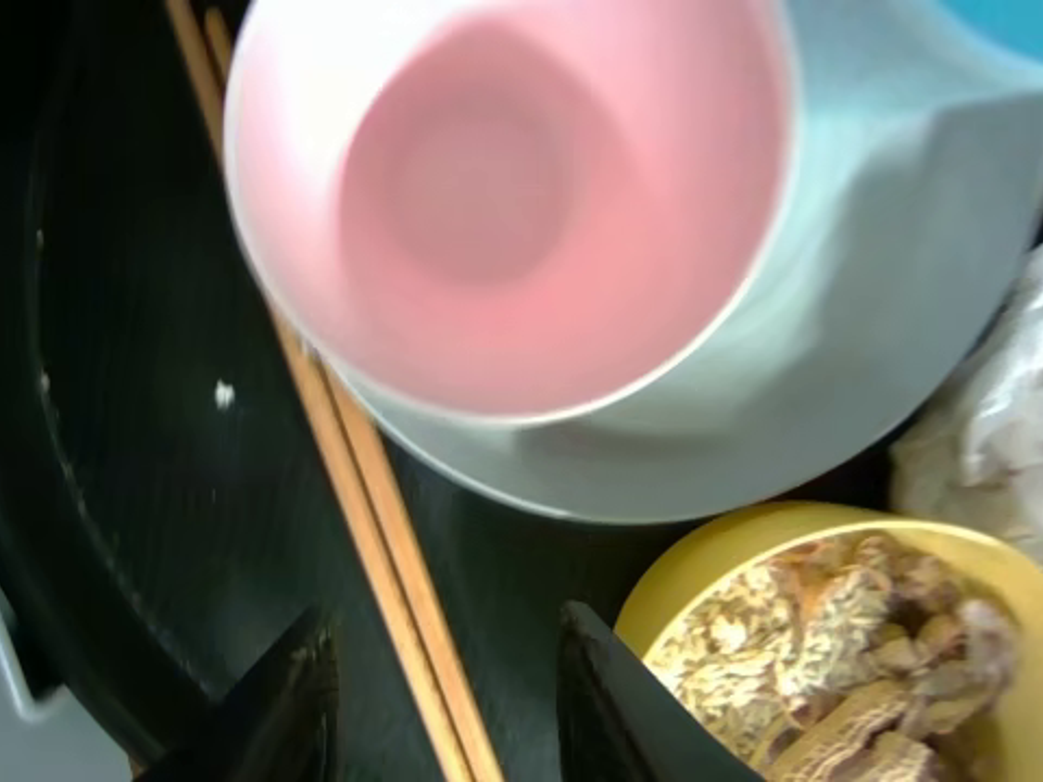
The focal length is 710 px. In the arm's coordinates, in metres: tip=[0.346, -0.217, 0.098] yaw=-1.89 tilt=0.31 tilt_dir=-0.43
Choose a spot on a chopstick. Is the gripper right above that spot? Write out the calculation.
Chopstick: at (348, 437)
Going straight down, the gripper lands at: (437, 482)
Gap right in the image ≈ -0.023 m
Gap up in the image ≈ 0.007 m
Image right, in the arm's axes = (cos(yaw), sin(yaw)) = (cos(-1.89), sin(-1.89)) = (-0.314, -0.949)
Image up, in the arm's axes = (-sin(yaw), cos(yaw)) = (0.949, -0.314)
Move = gap right × image right + gap up × image up = -0.023 × (-0.314, -0.949) + 0.007 × (0.949, -0.314) = (0.014, 0.020) m
New position = tip + move = (0.346, -0.217) + (0.014, 0.020) = (0.360, -0.197) m
Distance to move = √(0.014² + 0.020²) = 0.024 m
Lined up (within 0.02 m)? 0.024 ≥ 0.02, so no
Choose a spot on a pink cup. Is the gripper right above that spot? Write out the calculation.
Pink cup: at (507, 159)
Going straight down, the gripper lands at: (437, 482)
Gap right in the image ≈ 0.016 m
Gap up in the image ≈ 0.078 m
Image right, in the arm's axes = (cos(yaw), sin(yaw)) = (cos(-1.89), sin(-1.89)) = (-0.314, -0.949)
Image up, in the arm's axes = (-sin(yaw), cos(yaw)) = (0.949, -0.314)
Move = gap right × image right + gap up × image up = 0.016 × (-0.314, -0.949) + 0.078 × (0.949, -0.314) = (0.069, -0.040) m
New position = tip + move = (0.346, -0.217) + (0.069, -0.040) = (0.415, -0.257) m
Distance to move = √(0.069² + (-0.040)²) = 0.080 m
Lined up (within 0.02 m)? 0.080 ≥ 0.02, so no
